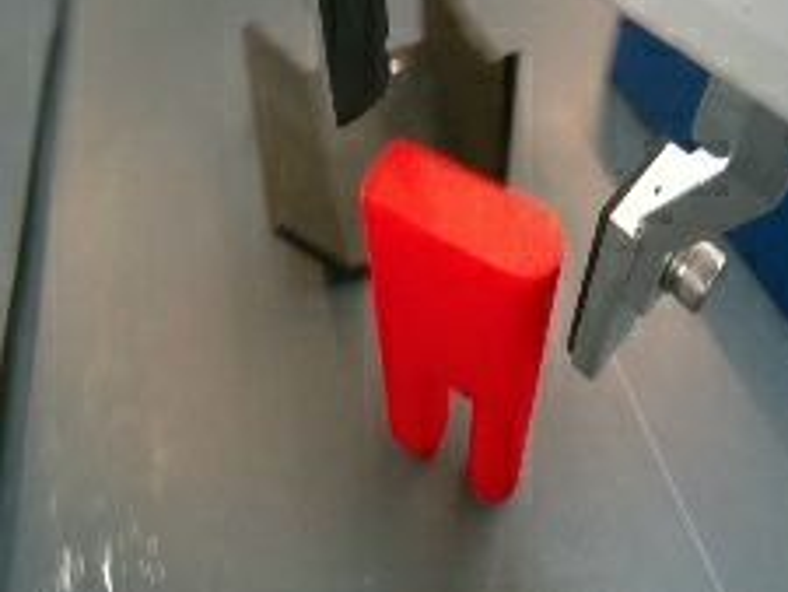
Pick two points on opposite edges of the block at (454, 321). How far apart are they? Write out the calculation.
Physical size ≈ 5.1 cm
Opposite edges: (375, 306), (544, 339)
Size in pixels = sqrt((544 - 375)^2 + (339 - 306)^2) = 172 px
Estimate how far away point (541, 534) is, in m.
0.203
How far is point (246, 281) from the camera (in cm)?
25.9
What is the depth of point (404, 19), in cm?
35.7
